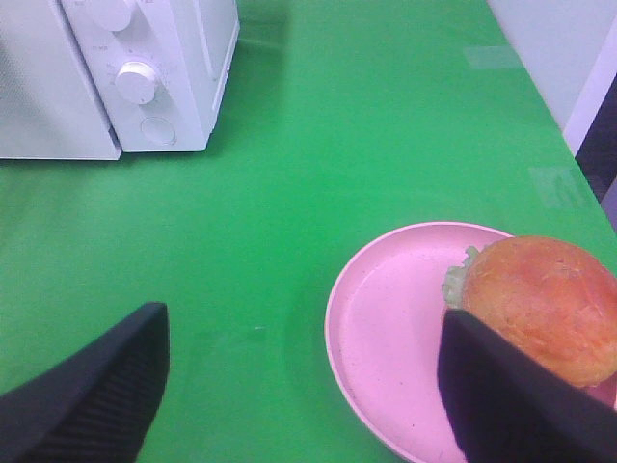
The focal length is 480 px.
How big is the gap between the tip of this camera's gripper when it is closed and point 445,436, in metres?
0.213

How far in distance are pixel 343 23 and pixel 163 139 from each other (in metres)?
0.343

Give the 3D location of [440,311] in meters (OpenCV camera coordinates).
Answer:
(0.093, 0.069, 0.346)

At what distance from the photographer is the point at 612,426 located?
7.1cm

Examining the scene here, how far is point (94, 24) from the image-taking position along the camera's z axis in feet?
1.315

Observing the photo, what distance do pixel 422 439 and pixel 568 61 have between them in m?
0.456

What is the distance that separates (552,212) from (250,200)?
0.880 feet

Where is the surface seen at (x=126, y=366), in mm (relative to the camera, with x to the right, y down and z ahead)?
(-35, 29, 92)

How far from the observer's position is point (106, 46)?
1.362 ft

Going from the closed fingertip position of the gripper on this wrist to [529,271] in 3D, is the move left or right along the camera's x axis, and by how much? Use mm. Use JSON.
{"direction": "right", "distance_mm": 117}

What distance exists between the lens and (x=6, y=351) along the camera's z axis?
0.350 meters

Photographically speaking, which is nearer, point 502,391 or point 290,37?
point 502,391

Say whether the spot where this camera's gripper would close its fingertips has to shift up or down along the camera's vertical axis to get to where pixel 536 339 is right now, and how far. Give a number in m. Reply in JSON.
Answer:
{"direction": "down", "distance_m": 0.030}

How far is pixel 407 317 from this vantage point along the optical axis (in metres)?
0.343

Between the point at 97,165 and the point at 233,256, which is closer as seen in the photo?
the point at 233,256

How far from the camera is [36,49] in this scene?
40.9 centimetres

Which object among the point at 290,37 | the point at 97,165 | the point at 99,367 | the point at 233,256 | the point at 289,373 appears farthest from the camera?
the point at 290,37

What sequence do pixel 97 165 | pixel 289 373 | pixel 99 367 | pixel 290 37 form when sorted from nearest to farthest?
1. pixel 99 367
2. pixel 289 373
3. pixel 97 165
4. pixel 290 37

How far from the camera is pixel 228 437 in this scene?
305 millimetres

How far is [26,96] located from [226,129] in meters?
0.186

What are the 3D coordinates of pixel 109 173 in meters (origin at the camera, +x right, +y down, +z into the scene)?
(-0.197, -0.041, 0.477)

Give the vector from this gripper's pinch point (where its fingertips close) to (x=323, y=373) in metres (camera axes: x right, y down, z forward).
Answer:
(0.009, 0.077, 0.208)

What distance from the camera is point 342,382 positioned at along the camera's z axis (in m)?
0.301

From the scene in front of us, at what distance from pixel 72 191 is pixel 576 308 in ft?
1.402

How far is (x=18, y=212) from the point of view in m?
0.447

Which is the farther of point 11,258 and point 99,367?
point 11,258

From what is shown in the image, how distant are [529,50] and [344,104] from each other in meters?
0.268
